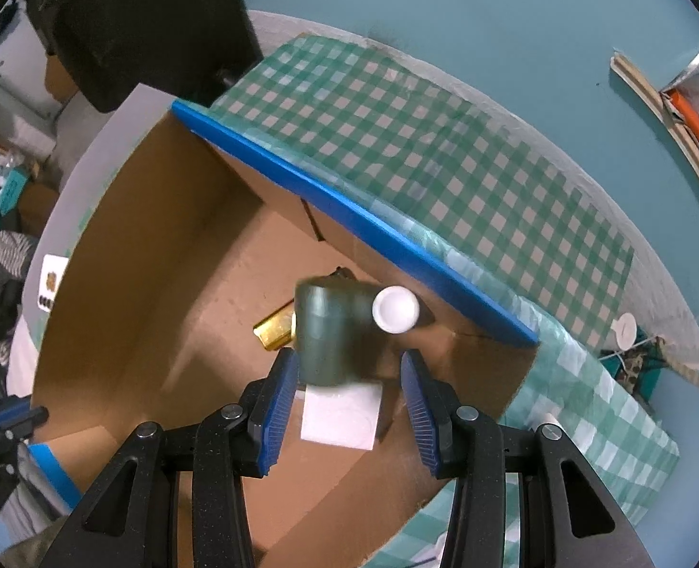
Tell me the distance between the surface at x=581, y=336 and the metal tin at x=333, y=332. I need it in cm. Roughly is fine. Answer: 65
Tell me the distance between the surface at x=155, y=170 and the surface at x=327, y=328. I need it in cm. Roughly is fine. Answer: 15
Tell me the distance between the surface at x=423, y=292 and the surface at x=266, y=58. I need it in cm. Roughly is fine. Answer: 84
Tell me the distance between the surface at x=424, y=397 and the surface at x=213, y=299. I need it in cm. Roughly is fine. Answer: 19
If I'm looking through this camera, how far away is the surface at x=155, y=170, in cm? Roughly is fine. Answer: 14
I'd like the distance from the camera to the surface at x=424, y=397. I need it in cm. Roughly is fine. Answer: 8
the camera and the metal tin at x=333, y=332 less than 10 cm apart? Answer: no
